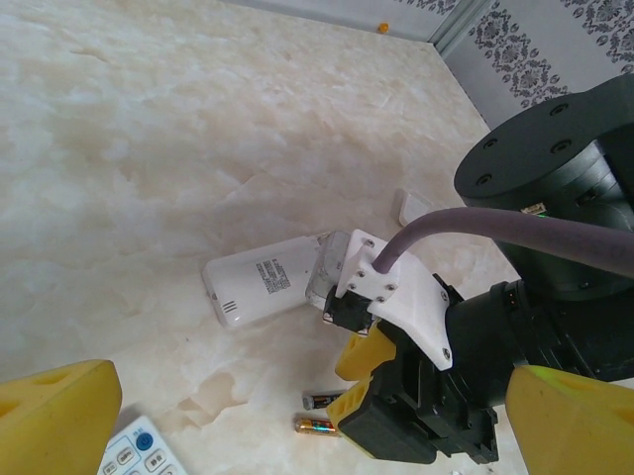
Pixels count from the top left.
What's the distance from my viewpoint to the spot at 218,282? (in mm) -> 280
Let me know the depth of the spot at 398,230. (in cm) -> 42.5
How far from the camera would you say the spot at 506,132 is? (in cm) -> 16.2
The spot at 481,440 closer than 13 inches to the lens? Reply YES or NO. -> YES
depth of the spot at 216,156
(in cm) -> 35.3
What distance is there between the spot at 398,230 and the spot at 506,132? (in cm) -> 26.6
